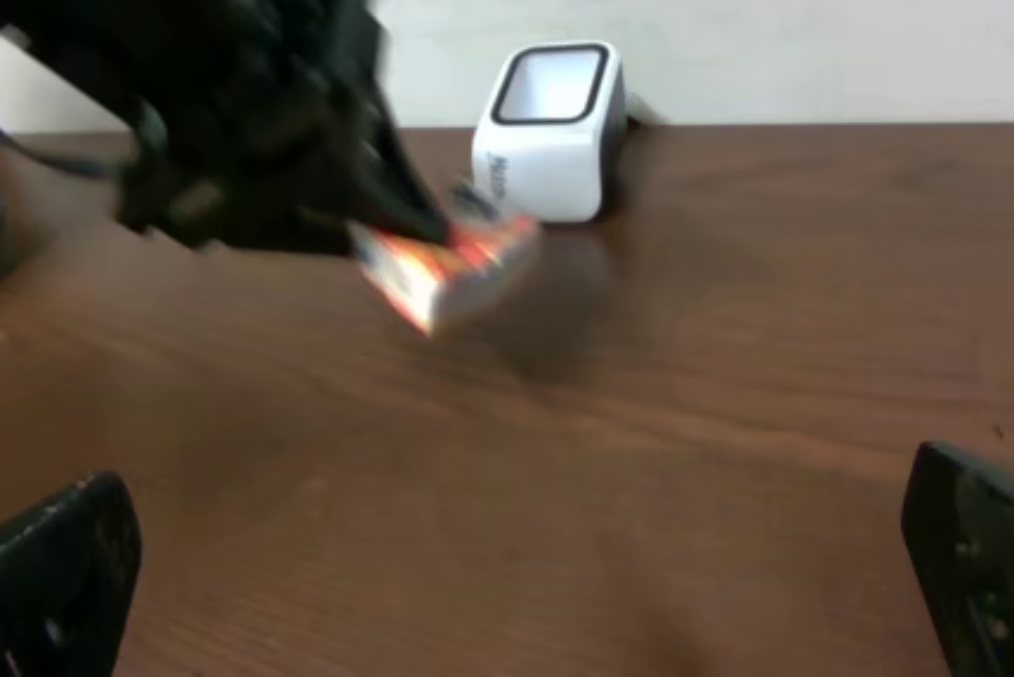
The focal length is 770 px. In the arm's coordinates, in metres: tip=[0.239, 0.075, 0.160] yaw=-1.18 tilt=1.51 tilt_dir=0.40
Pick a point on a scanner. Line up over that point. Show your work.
Scanner: pixel (555, 130)
Spot straight below the gripper: below the image
Gap right in the image ≈ 0.013 m
Gap up in the image ≈ 0.392 m
Image right, in the arm's axes = (cos(yaw), sin(yaw)) = (cos(-1.18), sin(-1.18)) = (0.381, -0.925)
Image up, in the arm's axes = (-sin(yaw), cos(yaw)) = (0.925, 0.381)
Move = gap right × image right + gap up × image up = 0.013 × (0.381, -0.925) + 0.392 × (0.925, 0.381) = (0.368, 0.137) m
Goal = tip + move = (0.239, 0.075) + (0.368, 0.137) = (0.607, 0.212) m
Distance to move = √(0.368² + 0.137²) = 0.393 m
Lined up before moving (within 0.02 m)? 0.393 ≥ 0.02, so no
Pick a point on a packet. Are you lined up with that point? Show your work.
Packet: pixel (444, 270)
Spot straight below the gripper: below the image
Gap right in the image ≈ -0.034 m
Gap up in the image ≈ 0.177 m
Image right, in the arm's axes = (cos(yaw), sin(yaw)) = (cos(-1.18), sin(-1.18)) = (0.381, -0.925)
Image up, in the arm's axes = (-sin(yaw), cos(yaw)) = (0.925, 0.381)
Move = gap right × image right + gap up × image up = -0.034 × (0.381, -0.925) + 0.177 × (0.925, 0.381) = (0.151, 0.099) m
Goal = tip + move = (0.239, 0.075) + (0.151, 0.099) = (0.390, 0.174) m
Distance to move = √(0.151² + 0.099²) = 0.181 m
Lined up (within 0.02 m)? 0.181 ≥ 0.02, so no
